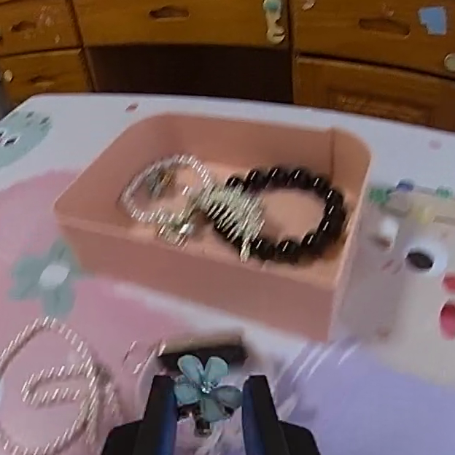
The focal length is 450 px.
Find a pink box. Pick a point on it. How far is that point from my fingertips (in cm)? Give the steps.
Where the fingertips would meet: at (212, 394), depth ≈ 12.9 cm
Pink box: at (297, 297), depth ≈ 20.6 cm
Ahead = object depth − fingertip depth = 20.6 − 12.9 = 7.7 cm
Right of the fingertips ≈ 4.1 cm
Down from the fingertips ≈ -2.4 cm
Straight-line distance = √(ahead² + right² + down²) = √(7.7² + 4.1² + (-2.4)²) = 9.0 cm
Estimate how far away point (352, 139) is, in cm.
26.6
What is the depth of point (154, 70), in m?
1.136
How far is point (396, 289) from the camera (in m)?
0.243
